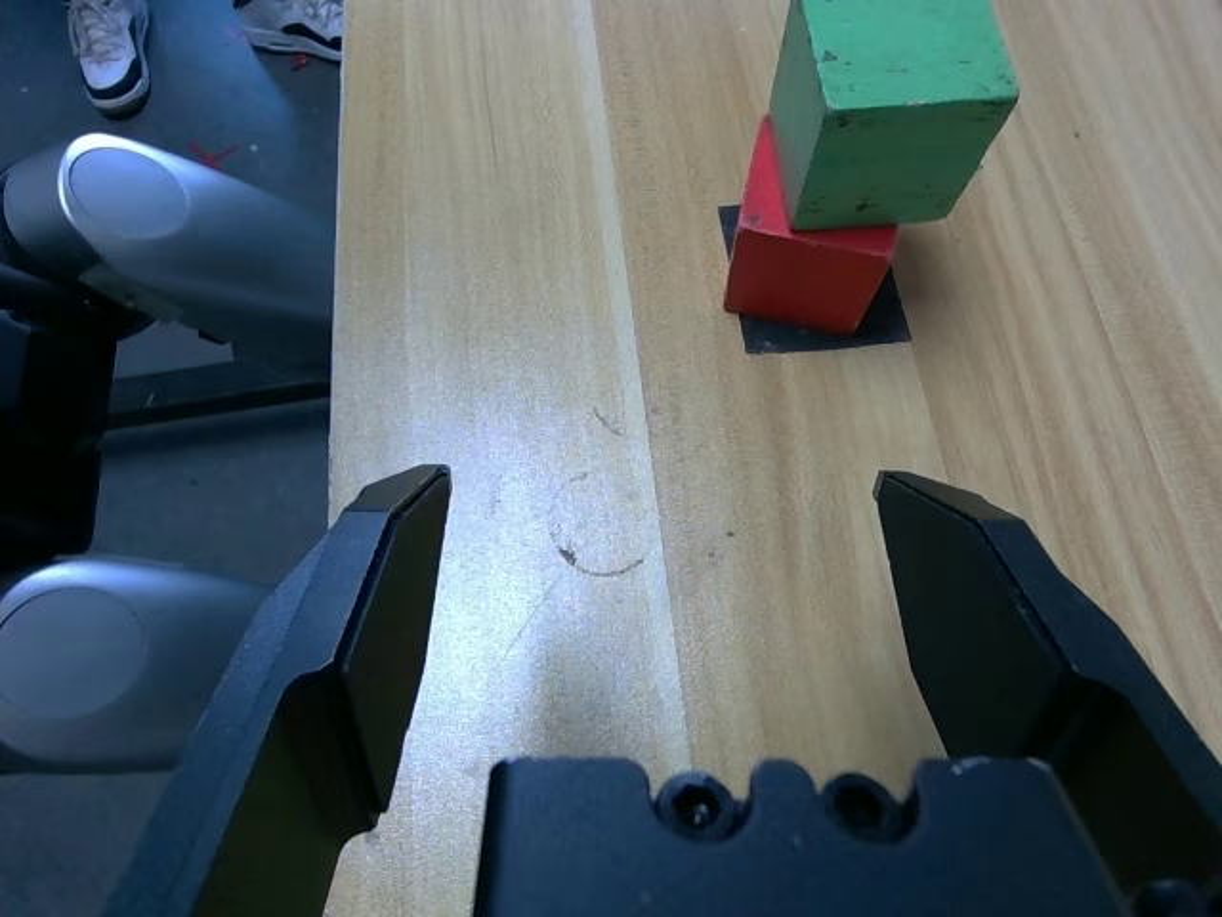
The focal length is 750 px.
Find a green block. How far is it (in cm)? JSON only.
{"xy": [892, 90], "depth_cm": 16.2}
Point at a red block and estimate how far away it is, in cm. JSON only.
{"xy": [816, 277], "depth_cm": 20.8}
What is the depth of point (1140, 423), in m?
0.210
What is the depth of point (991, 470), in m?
0.208
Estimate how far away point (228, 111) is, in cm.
129.3
